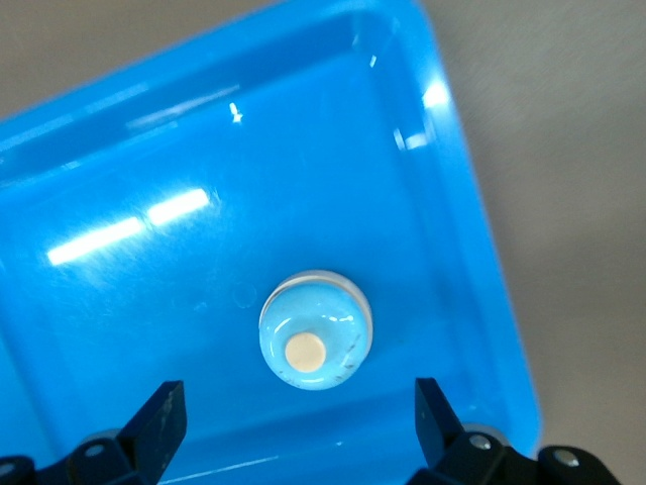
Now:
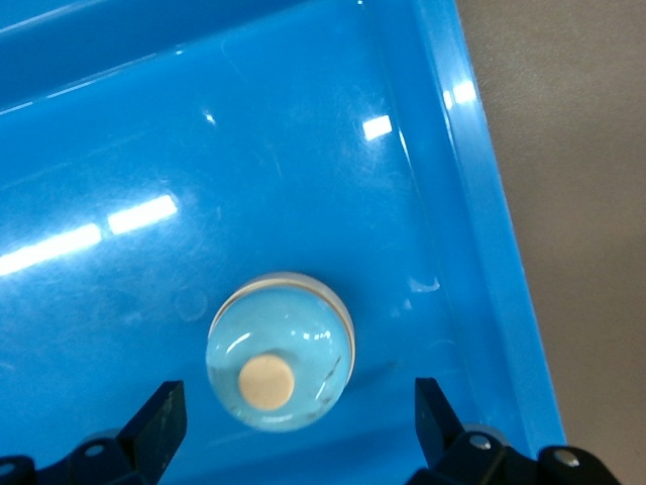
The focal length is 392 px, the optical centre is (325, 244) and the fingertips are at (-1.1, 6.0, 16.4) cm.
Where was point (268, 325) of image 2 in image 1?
[304, 311]
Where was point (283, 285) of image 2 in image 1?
[315, 280]
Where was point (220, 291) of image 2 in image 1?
[267, 285]
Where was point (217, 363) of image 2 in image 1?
[268, 339]
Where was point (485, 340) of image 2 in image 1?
[471, 319]
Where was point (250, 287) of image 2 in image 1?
[290, 282]
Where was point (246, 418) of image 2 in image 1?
[291, 379]
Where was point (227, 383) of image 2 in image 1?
[276, 353]
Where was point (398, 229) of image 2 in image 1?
[400, 227]
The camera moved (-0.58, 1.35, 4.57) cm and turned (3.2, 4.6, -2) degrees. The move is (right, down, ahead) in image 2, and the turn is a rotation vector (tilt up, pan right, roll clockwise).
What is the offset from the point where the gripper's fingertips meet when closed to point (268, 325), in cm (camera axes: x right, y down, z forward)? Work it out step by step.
Match in image 1: (304, 311)
Lens distortion: small
Without the rotation = (304, 311) rotated by (-3.2, -4.6, 2) degrees = (269, 333)
Shift in y = 333 − 325 = 8 px, too small to triangulate
Depth ≈ 14.3 cm
Right of the camera = (x − centre x) × depth ÷ focal length = (268 − 325) × 14.3 ÷ 392 = -2.1 cm
Down from the camera = (y − centre y) × depth ÷ focal length = (325 − 244) × 14.3 ÷ 392 = 3.0 cm
Offset = (right, down, depth) − fingertips = (-2.1, 3.0, 14.3) − (-1.1, 6.0, 16.4) = (-1.0, -3.0, -2.1) cm
Would closing now pinch that exact spot? no
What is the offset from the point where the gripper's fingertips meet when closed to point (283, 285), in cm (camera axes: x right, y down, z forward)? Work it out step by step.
Match in image 1: (315, 280)
Lens distortion: small
Without the rotation = (315, 280) rotated by (-3.2, -4.6, 2) degrees = (282, 302)
Shift in y = 302 − 285 = 17 px
Pixels from centre = 302 − 244 = 58 px
Depth = (focal length × move down − pixels from centre × move ahead) ÷ shift = (392 × 1.35 − 58 × 4.57) ÷ 17 = (529.2 − 265.06) ÷ 17 = 264.14 ÷ 17 = 15.5 cm
Right of the camera = (x − centre x) × depth ÷ focal length = (283 − 325) × 15.5 ÷ 392 = -1.7 cm
Down from the camera = (y − centre y) × depth ÷ focal length = (285 − 244) × 15.5 ÷ 392 = 1.6 cm
Offset = (right, down, depth) − fingertips = (-1.7, 1.6, 15.5) − (-1.1, 6.0, 16.4) = (-0.6, -4.4, -0.9) cm
Would closing now pinch that exact spot? no
